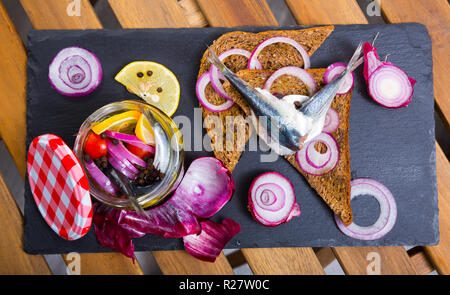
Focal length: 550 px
Any idea how far the glass jar at (173,160) is from the lemon wedge at (152,84)?
Answer: 7.2 cm.
Any idea how wide the glass jar is?
Answer: 7.6 cm.
narrower than 1 cm, the lemon wedge at (152,84)? Yes or no?
Answer: No.
How long is the dark bread crust at (342,171)?
Answer: 12.8 cm.
